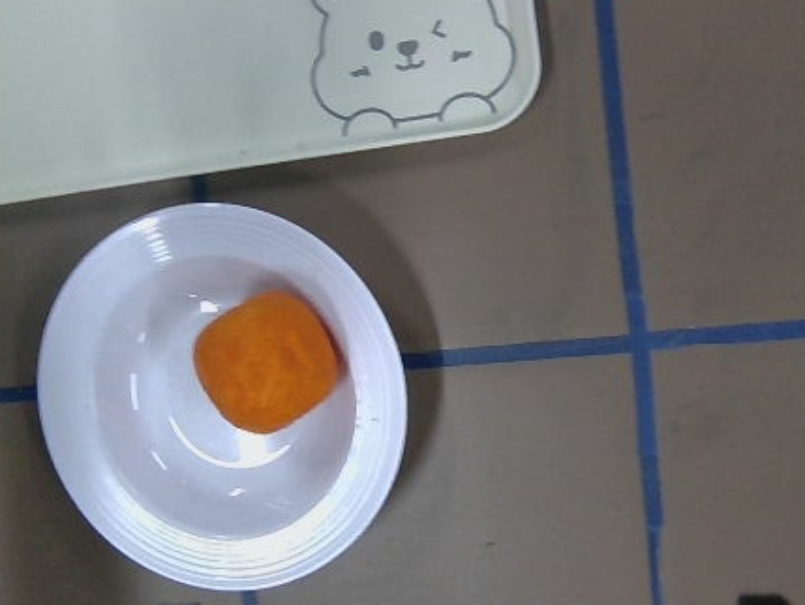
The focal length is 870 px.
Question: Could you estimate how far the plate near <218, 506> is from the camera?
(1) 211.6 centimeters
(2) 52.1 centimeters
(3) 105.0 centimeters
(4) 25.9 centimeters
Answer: 2

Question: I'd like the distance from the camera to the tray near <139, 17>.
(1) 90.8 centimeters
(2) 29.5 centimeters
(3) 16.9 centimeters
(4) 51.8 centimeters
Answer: 4

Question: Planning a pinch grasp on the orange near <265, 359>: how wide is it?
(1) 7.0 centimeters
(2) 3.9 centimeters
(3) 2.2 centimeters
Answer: 1

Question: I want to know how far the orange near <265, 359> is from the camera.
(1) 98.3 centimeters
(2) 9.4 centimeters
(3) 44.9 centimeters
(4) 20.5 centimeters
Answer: 3

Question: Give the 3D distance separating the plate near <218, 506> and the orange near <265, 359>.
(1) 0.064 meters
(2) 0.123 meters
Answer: 2

